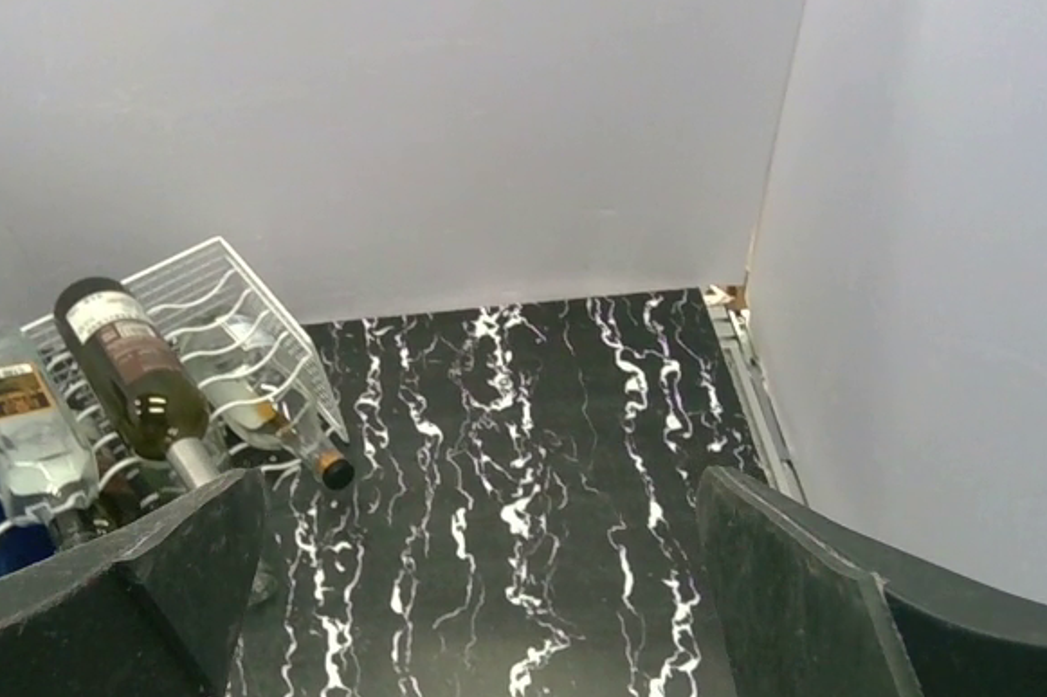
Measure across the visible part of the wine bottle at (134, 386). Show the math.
Actual size: about 7.2 cm
Opposite edges: (103, 407), (179, 358)
Size in the image = sqrt((179 - 103)^2 + (407 - 358)^2) = 90 px
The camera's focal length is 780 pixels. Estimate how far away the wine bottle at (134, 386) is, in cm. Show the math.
Distance = focal length * actual size / size in the image = 780 * 7.2 / 90 = 62.4 cm
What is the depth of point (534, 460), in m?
0.761
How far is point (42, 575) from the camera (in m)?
0.090
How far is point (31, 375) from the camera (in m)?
0.647
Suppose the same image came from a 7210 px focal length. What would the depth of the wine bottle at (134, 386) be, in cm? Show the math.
Distance = focal length * actual size / size in the image = 7210 * 7.2 / 90 = 576.8 cm
